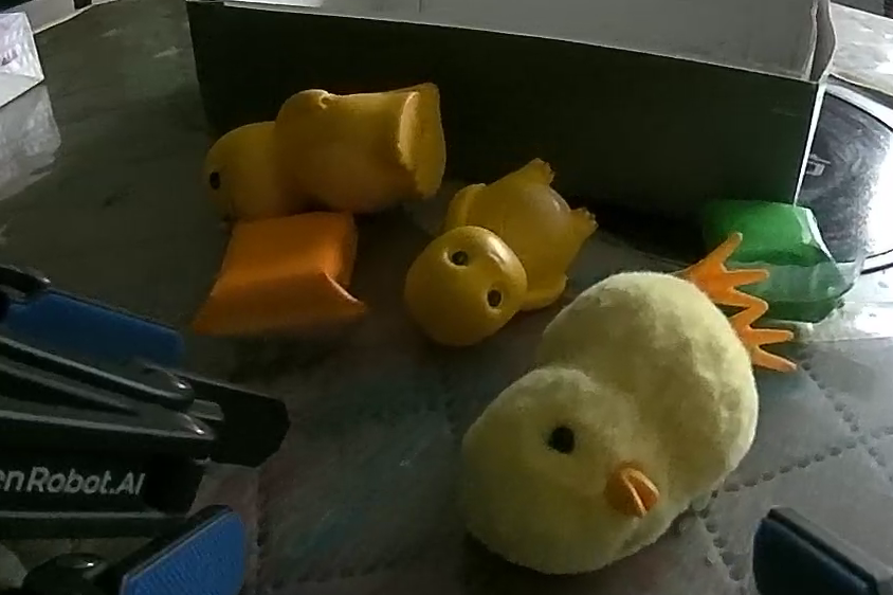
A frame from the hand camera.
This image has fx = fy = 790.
Which way, right or left in the camera's view, would the green packet at pixel (776, 248) move if kicked on the side turned away from the orange packet at pixel (284, 290)?
A: right
B: left
B
If the green packet at pixel (776, 248) rolls and bumps the small rubber duck at pixel (495, 264), does the small rubber duck at pixel (495, 264) get pushed left or right as the camera sees it?
A: left
B: right
A
To get the orange packet at pixel (284, 290) more centred, should the arm rotate the camera a bit left?
A: yes
B: no
A
If the image were rotated a full 360 degrees, which side would the fluffy yellow chick at pixel (617, 422) be on, left or right?
A: right
B: left
A
Which side of the image centre is crowded by the fluffy yellow chick at pixel (617, 422), right or left?
A: right
B: left
A
To nest the large rubber duck at pixel (331, 152) onto the small rubber duck at pixel (495, 264), which horizontal direction must the large rubber duck at pixel (331, 152) move as the camera sees it: right or left?
A: right
B: left
A
